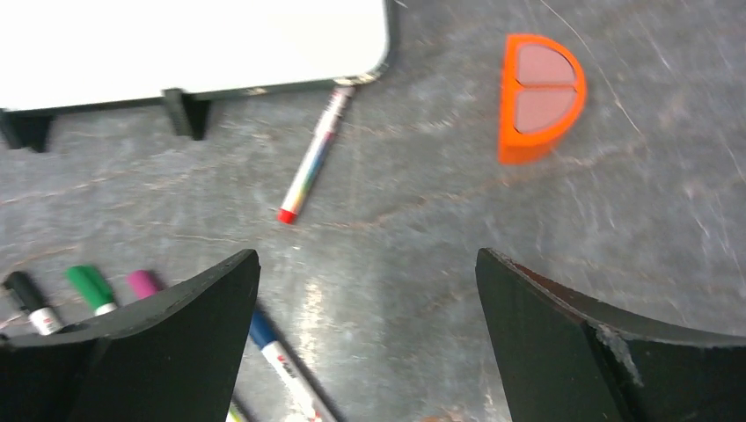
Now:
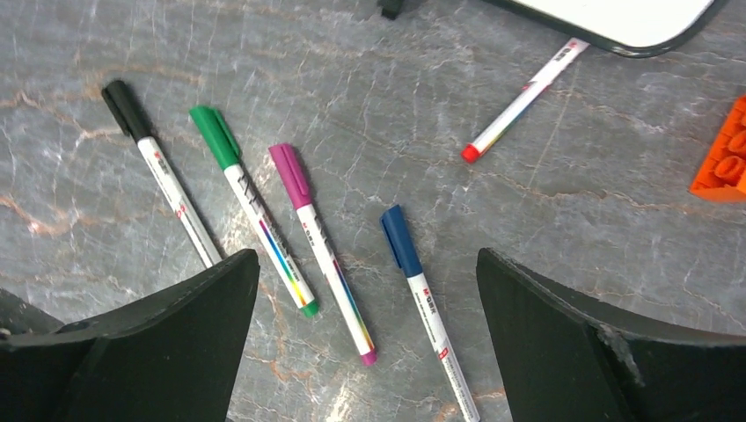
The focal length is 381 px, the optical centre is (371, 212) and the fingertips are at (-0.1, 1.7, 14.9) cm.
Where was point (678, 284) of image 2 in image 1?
[534, 255]
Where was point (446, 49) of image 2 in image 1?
[248, 142]
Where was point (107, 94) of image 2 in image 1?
[7, 285]
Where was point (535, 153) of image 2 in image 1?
[346, 191]
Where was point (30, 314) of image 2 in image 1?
out of view
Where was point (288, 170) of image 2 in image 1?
[144, 291]
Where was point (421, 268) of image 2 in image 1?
[276, 336]
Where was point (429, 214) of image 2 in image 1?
[273, 284]
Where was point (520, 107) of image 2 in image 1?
[310, 160]
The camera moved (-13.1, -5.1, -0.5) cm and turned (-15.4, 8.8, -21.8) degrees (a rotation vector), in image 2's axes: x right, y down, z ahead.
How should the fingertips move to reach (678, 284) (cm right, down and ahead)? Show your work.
Match in image 1: (534, 255)
Lens distortion: small
Without the rotation = (534, 255) rotated by (15.4, -8.8, 21.8) degrees = (461, 198)
Disparity in x = 461 - 678 = -217 px
Pixels from centre = 461 - 371 = 90 px
Depth = (focal length × move right - pixels from centre × move ahead) / disparity = (381 × (-13.1) - 90 × (-0.5)) / (-217) = (-4991.1 - (-45)) / (-217) = -4946.1 / (-217) = 22.8 cm
Right of the camera ≈ 18.6 cm
Down from the camera ≈ 4.4 cm
Offset = (right, down, depth) - fingertips = (18.6, 4.4, 22.8) - (-0.1, 1.7, 14.9) = (18.7, 2.7, 7.9) cm
Between the fingers? no
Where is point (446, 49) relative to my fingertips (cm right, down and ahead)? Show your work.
Match in image 1: (248, 142)
Lens distortion: small
Without the rotation = (248, 142) rotated by (15.4, -8.8, 21.8) degrees = (226, -41)
Disparity in x = 226 - 446 = -220 px
Pixels from centre = 226 - 371 = -145 px
Depth = (focal length × move right - pixels from centre × move ahead) / disparity = (381 × (-13.1) - (-145) × (-0.5)) / (-220) = (-4991.1 - 72.5) / (-220) = -5063.6 / (-220) = 23.0 cm
Right of the camera = (x - centre x) × depth / focal length = (446 - 371) × 23.0 / 381 = 4.5 cm
Down from the camera = (y - centre y) × depth / focal length = (49 - 212) × 23.0 / 381 = -9.8 cm
Offset = (right, down, depth) - fingertips = (4.5, -9.8, 23.0) - (-0.1, 1.7, 14.9) = (4.6, -11.5, 8.1) cm
Between the fingers? no
